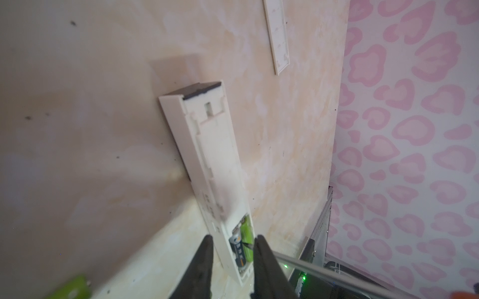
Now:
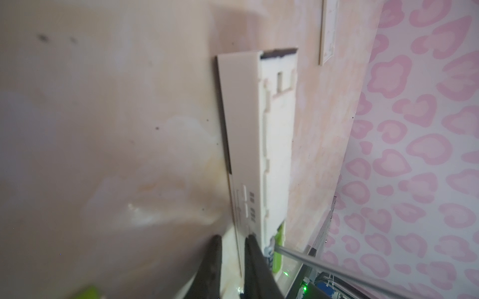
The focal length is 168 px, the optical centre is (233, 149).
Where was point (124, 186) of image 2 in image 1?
[96, 201]
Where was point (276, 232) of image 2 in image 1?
[240, 225]
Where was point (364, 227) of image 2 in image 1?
[362, 214]
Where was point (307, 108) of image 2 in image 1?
[270, 113]
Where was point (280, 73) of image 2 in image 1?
[208, 103]
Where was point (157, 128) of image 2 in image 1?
[117, 157]
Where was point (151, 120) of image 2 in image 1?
[111, 152]
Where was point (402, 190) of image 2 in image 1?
[394, 174]
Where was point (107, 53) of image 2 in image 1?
[72, 115]
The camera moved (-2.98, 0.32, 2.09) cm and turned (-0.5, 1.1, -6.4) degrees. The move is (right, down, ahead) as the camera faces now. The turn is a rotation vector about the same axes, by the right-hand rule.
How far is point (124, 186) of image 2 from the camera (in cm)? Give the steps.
In image 1: (96, 201)
Lens distortion: small
Corrected for the turn = (96, 201) rotated by (0.5, -1.1, 6.4) degrees = (86, 184)
Parallax in x = 86 - 124 = -38 px
Pixels from centre = 86 - 233 = -147 px
Depth = (focal length × move right - pixels from centre × move ahead) / parallax = (168 × (-2.98) - (-147) × 2.09) / (-38) = (-500.64 - (-307.23)) / (-38) = -193.41 / (-38) = 5.1 cm
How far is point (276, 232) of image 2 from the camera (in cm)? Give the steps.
In image 1: (240, 225)
Lens distortion: small, but non-square pixels can throw off triangulation
Depth ≈ 10.1 cm
